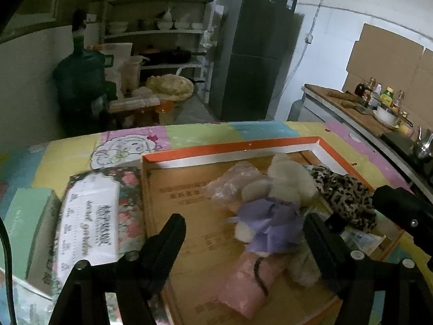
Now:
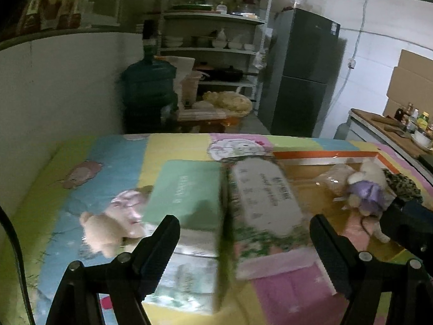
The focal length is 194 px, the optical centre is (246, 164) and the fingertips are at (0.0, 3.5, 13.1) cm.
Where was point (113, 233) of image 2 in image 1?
out of view
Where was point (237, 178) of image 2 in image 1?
[65, 209]
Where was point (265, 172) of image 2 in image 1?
[95, 198]
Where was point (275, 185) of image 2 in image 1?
[95, 221]
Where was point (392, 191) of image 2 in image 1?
[326, 205]
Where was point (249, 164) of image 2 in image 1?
[83, 186]
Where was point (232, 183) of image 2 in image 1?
[60, 215]
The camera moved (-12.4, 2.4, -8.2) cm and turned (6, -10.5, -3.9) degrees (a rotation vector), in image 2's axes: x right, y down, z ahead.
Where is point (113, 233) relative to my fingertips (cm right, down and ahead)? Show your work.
Match in image 1: out of view, so can't triangulate
Depth ≈ 14.8 cm
Right of the camera ≈ -13.0 cm
Down from the camera ≈ 6.8 cm
Offset = (right, down, depth) − fingertips = (-13.0, 6.8, 14.8) − (0.0, 3.5, 13.1) = (-13.0, 3.3, 1.7) cm
Between the fingers? no
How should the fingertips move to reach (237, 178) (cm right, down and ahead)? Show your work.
Match in image 1: (65, 209)
Lens distortion: too large to triangulate
Depth ≈ 20.9 cm
Right of the camera = (x − centre x) × depth / focal length = (237 − 246) × 20.9 / 194 = -1.0 cm
Down from the camera = (y − centre y) × depth / focal length = (178 − 164) × 20.9 / 194 = 1.5 cm
Offset = (right, down, depth) − fingertips = (-1.0, 1.5, 20.9) − (0.0, 3.5, 13.1) = (-1.0, -2.0, 7.8) cm
Between the fingers? no
